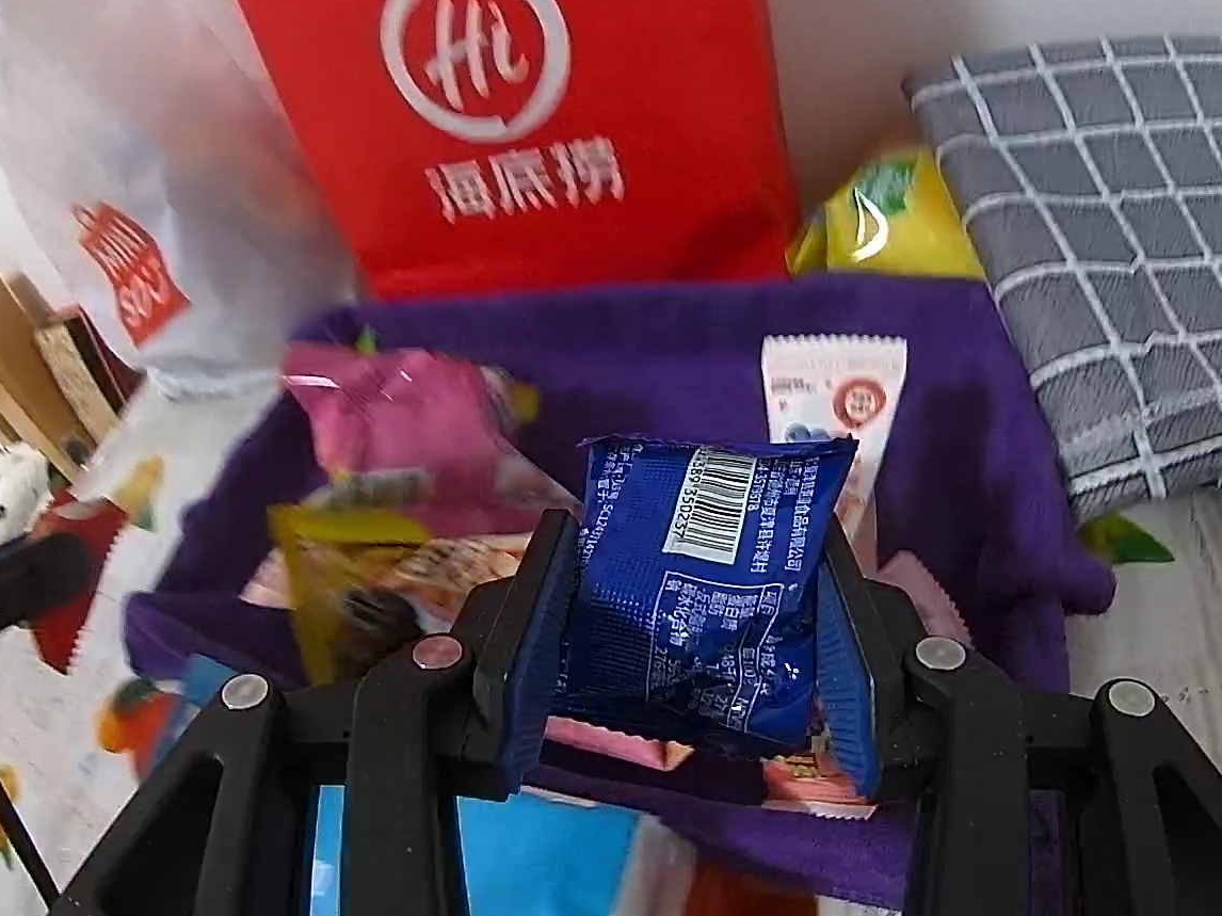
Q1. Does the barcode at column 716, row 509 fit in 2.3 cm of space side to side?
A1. Yes.

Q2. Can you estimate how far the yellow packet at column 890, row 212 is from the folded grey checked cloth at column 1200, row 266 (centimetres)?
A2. 14.7

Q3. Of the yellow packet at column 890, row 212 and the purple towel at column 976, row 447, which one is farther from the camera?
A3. yellow packet

